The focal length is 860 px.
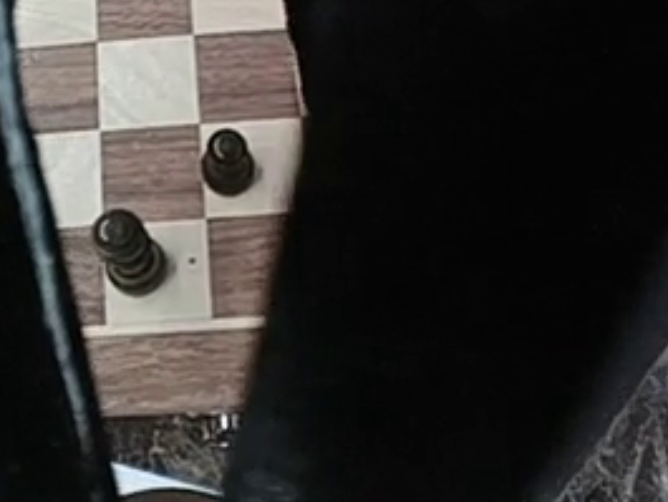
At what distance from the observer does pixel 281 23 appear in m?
0.266

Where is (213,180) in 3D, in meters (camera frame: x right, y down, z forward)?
(-0.035, -0.021, 0.251)

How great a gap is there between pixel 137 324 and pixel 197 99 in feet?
0.232

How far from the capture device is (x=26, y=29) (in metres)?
0.257

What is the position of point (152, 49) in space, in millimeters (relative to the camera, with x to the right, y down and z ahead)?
(-56, -63, 260)

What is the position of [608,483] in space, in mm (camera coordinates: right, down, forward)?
(94, 76, 275)

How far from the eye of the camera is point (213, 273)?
249mm

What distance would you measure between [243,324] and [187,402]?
0.090 feet

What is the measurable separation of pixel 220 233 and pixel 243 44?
61 millimetres

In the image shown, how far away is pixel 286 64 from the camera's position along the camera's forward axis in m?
0.264

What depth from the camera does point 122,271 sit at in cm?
24.0

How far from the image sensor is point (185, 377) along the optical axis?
0.794 ft

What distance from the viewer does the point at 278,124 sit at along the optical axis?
0.852 feet

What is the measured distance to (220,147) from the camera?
246 millimetres

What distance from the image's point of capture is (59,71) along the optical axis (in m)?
0.255
